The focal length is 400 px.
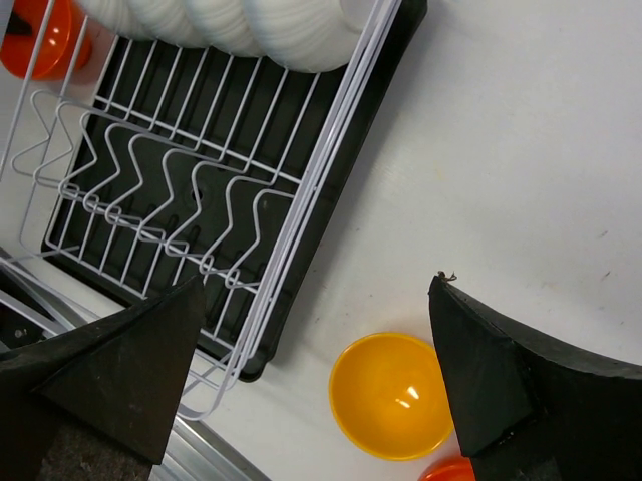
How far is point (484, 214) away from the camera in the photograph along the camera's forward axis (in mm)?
371

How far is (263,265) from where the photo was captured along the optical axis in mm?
370

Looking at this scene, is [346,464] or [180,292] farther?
[346,464]

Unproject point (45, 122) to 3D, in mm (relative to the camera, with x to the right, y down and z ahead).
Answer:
(-358, -146, 492)

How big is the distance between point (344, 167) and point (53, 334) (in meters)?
0.43

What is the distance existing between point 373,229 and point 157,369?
0.30 m

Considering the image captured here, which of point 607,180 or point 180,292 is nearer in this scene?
point 180,292

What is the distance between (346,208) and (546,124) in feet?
0.66

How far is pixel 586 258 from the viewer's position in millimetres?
350

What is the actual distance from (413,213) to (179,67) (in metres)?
0.27

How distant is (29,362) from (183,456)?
0.46 m

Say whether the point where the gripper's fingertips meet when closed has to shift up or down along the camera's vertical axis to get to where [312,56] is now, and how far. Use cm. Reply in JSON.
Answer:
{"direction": "up", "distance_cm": 15.3}

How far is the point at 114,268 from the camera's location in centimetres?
41.4

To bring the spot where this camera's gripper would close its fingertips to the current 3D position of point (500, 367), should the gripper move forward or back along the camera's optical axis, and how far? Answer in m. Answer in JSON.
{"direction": "back", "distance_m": 0.064}

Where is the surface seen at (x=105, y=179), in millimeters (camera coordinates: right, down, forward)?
(-237, -62, 416)

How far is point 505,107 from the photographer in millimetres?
365

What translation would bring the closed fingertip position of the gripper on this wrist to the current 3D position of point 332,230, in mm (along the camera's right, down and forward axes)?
(9, -26, 258)

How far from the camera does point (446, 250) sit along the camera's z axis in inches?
14.94

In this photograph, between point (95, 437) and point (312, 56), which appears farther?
point (312, 56)

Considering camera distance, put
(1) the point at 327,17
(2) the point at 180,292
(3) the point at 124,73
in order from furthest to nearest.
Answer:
(3) the point at 124,73 → (1) the point at 327,17 → (2) the point at 180,292

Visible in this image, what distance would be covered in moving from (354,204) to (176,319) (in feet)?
0.96

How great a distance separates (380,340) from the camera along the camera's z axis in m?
0.35

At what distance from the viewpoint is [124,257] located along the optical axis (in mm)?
410

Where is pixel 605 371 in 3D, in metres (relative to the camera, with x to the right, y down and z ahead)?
(0.045, 0.022, 0.063)

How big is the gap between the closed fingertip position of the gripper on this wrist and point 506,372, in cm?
8.0

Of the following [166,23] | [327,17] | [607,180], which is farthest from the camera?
[607,180]

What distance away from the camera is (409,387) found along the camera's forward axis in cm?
36.5
